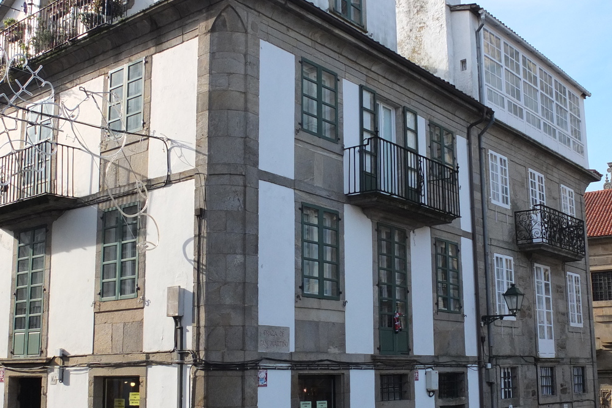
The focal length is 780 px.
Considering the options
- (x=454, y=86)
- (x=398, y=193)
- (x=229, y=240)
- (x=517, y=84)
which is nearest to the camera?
(x=229, y=240)

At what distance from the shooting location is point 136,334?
502 inches

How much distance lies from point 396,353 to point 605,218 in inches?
966

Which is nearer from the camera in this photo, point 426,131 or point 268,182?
point 268,182

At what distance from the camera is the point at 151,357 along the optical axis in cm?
1239

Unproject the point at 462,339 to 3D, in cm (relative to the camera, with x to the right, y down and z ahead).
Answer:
(347, 300, 1720)

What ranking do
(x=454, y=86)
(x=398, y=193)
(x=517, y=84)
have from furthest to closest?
(x=517, y=84)
(x=454, y=86)
(x=398, y=193)

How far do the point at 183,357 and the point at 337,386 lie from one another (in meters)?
3.08

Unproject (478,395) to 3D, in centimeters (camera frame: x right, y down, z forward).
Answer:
(386, 429, 1738)

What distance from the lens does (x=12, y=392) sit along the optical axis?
15.0 m

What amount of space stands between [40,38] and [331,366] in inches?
351

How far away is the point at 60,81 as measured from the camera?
1558 cm

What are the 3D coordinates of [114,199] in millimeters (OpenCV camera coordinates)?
(-3376, -86, 13670)

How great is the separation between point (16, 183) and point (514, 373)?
40.7 ft

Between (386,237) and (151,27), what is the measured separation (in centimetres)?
591

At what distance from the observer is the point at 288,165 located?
13156mm

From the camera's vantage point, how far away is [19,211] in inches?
586

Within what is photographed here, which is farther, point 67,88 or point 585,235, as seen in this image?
point 585,235

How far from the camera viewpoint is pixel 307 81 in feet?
45.6

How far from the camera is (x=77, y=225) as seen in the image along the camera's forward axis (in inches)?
566

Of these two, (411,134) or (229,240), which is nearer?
(229,240)

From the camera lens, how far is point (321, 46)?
1431 centimetres

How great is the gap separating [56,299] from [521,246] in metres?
11.7
